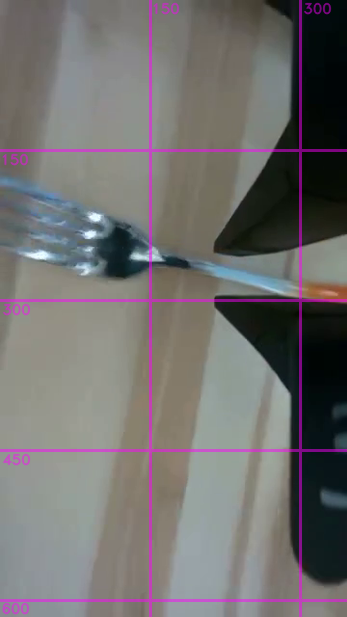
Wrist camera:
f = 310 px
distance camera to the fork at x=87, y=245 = 13 centimetres
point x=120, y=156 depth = 13 centimetres
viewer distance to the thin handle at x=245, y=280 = 16 centimetres
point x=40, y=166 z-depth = 12 centimetres
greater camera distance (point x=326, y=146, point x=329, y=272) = Point x=329, y=272
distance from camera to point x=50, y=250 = 12 centimetres
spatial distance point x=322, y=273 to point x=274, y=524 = 14 centimetres
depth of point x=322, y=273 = 18 centimetres
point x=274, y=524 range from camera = 17 centimetres
